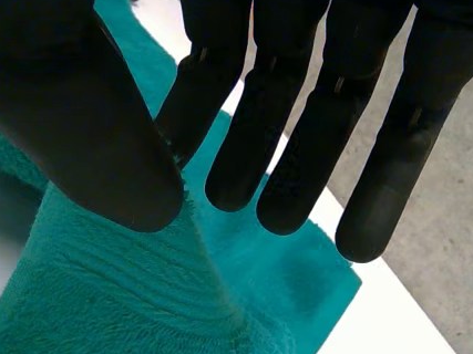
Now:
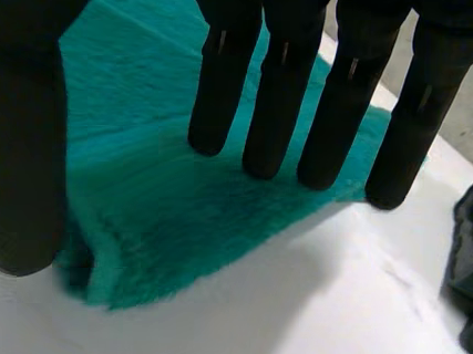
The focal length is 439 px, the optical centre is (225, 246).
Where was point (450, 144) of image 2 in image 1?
[445, 339]
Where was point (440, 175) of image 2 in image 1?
out of view
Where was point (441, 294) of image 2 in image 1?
out of view
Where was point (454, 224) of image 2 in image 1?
out of view
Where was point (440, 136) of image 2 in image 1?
[438, 331]
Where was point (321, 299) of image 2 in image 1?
out of view
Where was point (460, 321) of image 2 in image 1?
out of view
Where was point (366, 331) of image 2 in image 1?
out of view
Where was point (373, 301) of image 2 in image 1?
out of view
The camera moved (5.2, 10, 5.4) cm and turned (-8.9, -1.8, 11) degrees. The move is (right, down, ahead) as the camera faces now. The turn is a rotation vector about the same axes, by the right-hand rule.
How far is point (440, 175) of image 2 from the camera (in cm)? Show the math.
In image 1: out of view, so can't triangulate
Estimated depth ≈ 40.6 cm
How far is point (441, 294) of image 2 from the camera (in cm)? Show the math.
In image 1: out of view, so can't triangulate
Estimated depth ≈ 23.3 cm
